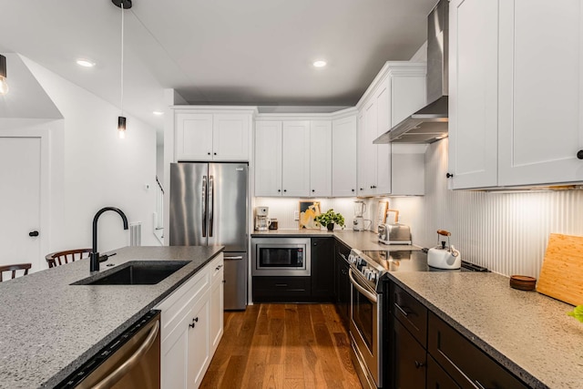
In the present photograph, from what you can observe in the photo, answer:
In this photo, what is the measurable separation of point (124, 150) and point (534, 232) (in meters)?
5.26

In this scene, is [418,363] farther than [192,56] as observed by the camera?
No

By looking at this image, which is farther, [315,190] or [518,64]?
[315,190]

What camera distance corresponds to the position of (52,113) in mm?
3566

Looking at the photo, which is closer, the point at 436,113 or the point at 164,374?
the point at 164,374

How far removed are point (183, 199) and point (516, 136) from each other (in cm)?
333

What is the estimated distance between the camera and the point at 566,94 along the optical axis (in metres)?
0.97

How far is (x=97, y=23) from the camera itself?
2.45 meters

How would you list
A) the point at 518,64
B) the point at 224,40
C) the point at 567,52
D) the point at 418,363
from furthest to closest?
the point at 224,40
the point at 418,363
the point at 518,64
the point at 567,52

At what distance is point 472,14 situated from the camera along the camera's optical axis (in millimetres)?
1509

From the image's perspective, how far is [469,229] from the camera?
6.91 feet

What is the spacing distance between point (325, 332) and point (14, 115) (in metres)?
4.26

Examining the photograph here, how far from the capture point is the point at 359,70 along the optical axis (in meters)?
3.36

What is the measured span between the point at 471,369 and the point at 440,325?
226 millimetres

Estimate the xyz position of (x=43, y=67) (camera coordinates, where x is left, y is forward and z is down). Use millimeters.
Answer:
(2610, 3289, -1331)

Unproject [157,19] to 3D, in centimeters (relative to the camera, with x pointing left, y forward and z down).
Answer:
(103, 240, -134)

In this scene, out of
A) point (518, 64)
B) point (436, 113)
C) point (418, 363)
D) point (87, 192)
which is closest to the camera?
point (518, 64)

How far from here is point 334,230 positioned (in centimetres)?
439

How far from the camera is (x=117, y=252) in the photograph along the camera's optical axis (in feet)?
8.00

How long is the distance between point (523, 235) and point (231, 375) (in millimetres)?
2171

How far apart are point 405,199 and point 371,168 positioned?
1.60 feet

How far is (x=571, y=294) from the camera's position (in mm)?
1243

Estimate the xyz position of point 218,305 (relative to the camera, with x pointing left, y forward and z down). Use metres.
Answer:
(0.62, 2.65, 0.94)
